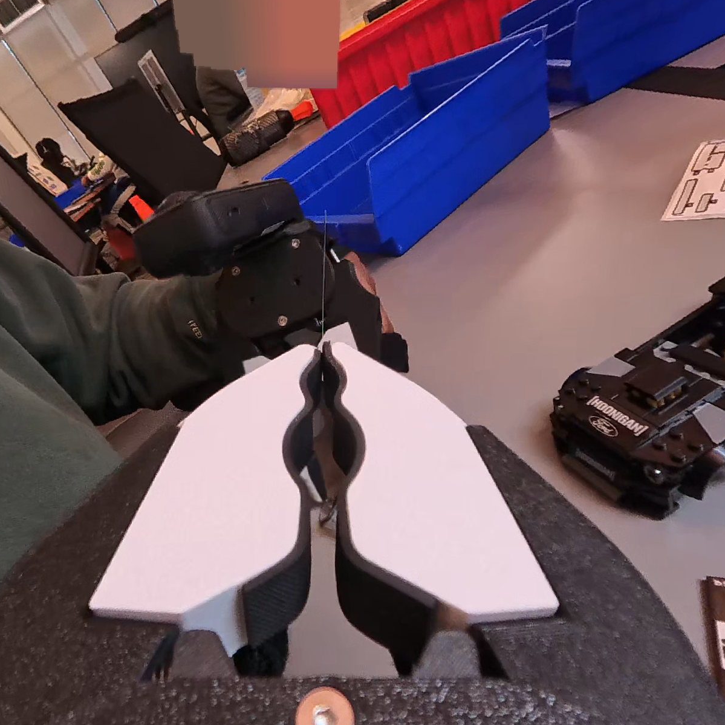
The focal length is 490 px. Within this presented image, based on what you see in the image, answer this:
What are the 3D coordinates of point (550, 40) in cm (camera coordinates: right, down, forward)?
(26.3, -45.8, 73.8)

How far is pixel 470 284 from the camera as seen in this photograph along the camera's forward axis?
0.41m

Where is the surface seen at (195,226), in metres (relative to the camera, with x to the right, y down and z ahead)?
(-0.068, -0.054, 0.191)

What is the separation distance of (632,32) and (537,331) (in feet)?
1.47

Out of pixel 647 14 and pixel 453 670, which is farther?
pixel 647 14

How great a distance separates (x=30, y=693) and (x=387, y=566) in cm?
4.6

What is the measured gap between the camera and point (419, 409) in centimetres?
10.1

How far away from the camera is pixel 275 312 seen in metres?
0.27

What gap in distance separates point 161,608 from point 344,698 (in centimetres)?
2.7

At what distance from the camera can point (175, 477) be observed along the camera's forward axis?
0.265 feet

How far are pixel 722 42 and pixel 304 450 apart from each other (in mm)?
724

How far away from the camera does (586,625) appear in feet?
0.21

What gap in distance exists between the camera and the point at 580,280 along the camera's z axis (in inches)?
13.87

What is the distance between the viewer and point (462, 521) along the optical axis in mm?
77

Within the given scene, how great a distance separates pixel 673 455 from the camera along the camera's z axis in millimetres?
196

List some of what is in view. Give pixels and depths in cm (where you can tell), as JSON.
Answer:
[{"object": "red bin", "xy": [442, 44]}, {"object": "sleeve", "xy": [150, 329], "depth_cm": 43.2}]
